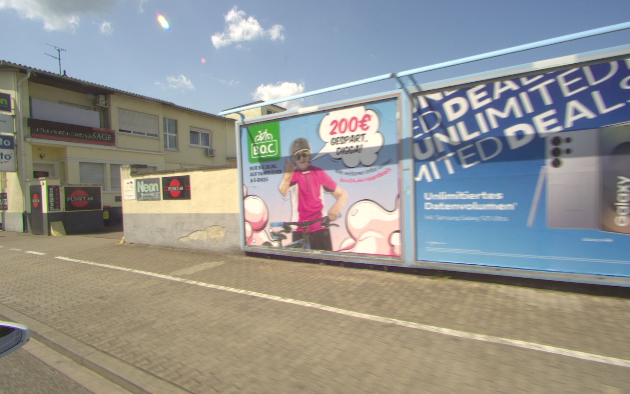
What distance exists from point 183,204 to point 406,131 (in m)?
6.06

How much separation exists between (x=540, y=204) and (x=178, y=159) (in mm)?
22298

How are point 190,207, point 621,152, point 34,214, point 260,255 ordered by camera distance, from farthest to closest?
1. point 34,214
2. point 190,207
3. point 260,255
4. point 621,152

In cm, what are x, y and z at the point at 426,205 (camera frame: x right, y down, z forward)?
(179, 3, 519)

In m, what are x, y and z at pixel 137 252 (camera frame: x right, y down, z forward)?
(-4.60, 1.22, 8.33)

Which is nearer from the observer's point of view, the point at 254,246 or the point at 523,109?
the point at 523,109

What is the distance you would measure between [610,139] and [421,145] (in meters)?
2.28

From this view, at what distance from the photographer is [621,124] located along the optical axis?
387cm

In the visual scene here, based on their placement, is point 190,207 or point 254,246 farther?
point 190,207

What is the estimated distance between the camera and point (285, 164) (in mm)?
6607

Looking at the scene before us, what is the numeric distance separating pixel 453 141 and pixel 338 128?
6.58 feet

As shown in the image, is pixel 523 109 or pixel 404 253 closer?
pixel 523 109

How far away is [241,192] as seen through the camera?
7243 mm

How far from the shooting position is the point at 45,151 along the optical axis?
53.1 ft

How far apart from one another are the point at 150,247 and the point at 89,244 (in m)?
2.66

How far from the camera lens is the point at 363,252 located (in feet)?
19.0

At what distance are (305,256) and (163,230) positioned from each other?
4.84 meters

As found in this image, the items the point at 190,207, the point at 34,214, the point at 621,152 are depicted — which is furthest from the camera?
the point at 34,214

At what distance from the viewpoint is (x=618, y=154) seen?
395 centimetres

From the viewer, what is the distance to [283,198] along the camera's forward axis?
670cm

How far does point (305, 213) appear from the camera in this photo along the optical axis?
6415mm

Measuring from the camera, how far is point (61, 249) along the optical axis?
934 cm

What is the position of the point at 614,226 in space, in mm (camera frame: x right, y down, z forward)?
(3726, 276, 4019)
